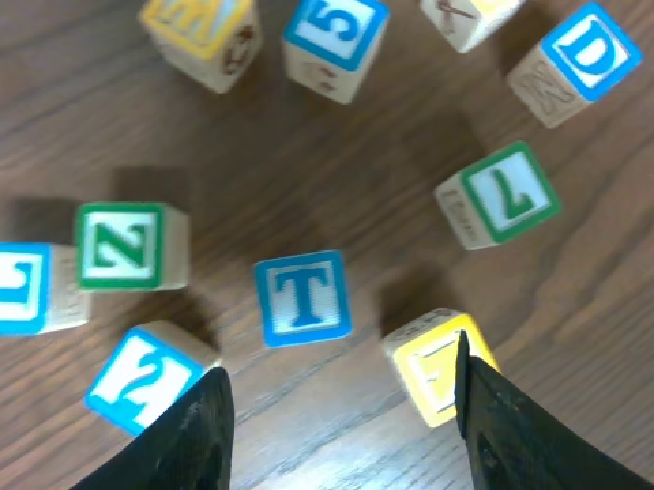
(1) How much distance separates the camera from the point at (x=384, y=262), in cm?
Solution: 18.4 centimetres
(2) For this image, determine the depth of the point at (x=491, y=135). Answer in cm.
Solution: 19.1 centimetres
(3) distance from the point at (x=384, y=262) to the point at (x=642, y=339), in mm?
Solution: 116 millimetres
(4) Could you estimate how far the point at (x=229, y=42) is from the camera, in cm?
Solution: 16.4 centimetres
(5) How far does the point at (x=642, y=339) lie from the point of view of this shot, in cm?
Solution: 18.6 centimetres
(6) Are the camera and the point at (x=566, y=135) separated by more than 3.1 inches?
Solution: Yes
